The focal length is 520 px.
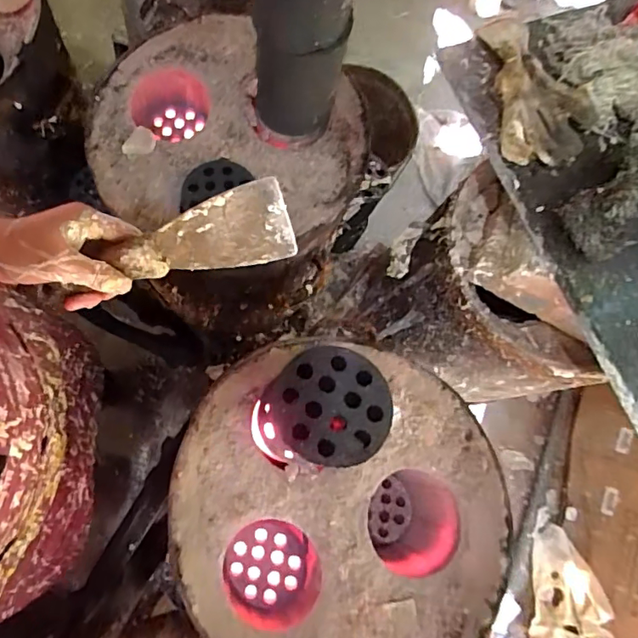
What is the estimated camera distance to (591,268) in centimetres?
68.2

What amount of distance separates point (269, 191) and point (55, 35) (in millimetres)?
637

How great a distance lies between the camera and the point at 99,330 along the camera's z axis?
1.302m

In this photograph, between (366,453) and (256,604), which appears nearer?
(366,453)

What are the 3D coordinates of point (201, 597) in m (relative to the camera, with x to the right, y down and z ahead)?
(-0.129, 0.293, 0.555)

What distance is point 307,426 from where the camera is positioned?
44.3 centimetres

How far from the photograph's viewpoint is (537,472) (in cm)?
149.3

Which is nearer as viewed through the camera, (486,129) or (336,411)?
(336,411)

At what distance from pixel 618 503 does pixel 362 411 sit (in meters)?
1.282

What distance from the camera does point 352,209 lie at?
928 millimetres

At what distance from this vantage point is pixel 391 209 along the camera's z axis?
166.8 centimetres

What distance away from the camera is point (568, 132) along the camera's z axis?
2.355 feet

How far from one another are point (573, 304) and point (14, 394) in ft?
2.025

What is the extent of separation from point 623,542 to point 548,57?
1.174 metres

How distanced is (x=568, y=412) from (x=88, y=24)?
1.807m

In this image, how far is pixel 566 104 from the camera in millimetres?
710

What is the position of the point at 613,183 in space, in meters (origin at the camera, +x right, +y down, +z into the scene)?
(0.340, -0.166, 0.687)

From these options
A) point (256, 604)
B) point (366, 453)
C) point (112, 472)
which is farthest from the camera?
point (112, 472)

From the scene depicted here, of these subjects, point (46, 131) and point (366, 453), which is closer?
point (366, 453)

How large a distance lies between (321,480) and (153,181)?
0.413 m

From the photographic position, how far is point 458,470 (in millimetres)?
646

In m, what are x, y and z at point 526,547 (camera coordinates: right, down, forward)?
(0.486, 0.556, 1.444)

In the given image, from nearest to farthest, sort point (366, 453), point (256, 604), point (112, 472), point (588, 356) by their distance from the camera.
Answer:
point (366, 453)
point (256, 604)
point (588, 356)
point (112, 472)
